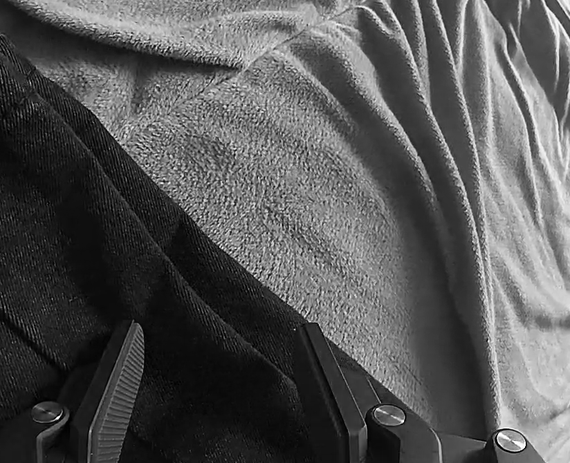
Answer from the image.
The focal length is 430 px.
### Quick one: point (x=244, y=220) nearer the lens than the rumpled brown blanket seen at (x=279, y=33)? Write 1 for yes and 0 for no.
1

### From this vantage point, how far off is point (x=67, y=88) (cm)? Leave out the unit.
10.9

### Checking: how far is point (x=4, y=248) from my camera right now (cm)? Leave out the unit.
9.0

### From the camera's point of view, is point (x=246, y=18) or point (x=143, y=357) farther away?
point (x=246, y=18)

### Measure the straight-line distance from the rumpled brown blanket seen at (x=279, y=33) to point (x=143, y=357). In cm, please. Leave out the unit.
12.9

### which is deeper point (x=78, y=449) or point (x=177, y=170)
point (x=177, y=170)

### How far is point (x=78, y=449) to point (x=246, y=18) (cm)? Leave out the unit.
14.7

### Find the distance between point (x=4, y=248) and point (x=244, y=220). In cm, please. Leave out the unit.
7.3

